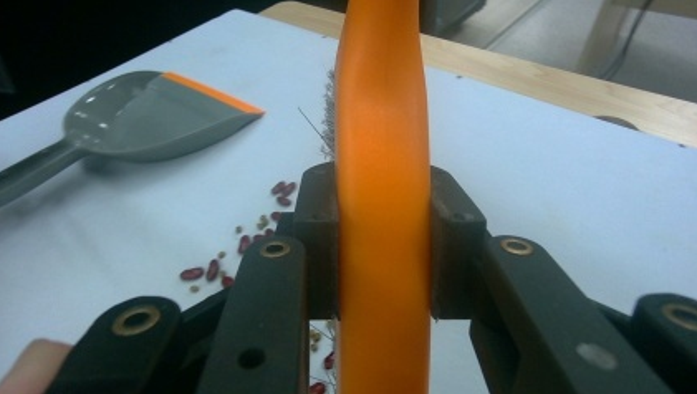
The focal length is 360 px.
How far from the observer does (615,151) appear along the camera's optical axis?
0.982 feet

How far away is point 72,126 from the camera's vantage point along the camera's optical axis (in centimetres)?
34.4

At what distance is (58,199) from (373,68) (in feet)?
1.22

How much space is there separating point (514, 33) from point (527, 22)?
5.91 inches

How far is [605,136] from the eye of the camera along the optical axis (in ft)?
1.02

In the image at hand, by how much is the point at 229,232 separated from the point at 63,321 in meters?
0.12

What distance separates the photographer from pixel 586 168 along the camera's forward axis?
0.29 m

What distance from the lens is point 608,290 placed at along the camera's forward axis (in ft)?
0.73

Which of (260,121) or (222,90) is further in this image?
(222,90)

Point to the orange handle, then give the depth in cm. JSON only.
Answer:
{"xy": [381, 204], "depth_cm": 6.8}

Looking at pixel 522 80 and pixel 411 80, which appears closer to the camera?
pixel 411 80

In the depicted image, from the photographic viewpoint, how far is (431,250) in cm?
7.6

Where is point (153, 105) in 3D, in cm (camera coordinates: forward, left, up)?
(40.7, 22.3, 10.5)

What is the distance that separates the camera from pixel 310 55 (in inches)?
17.96

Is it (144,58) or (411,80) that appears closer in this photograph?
(411,80)

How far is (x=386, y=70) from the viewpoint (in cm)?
6.7

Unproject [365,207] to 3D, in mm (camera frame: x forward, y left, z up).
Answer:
(69, -3, -2)

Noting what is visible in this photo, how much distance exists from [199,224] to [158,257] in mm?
39
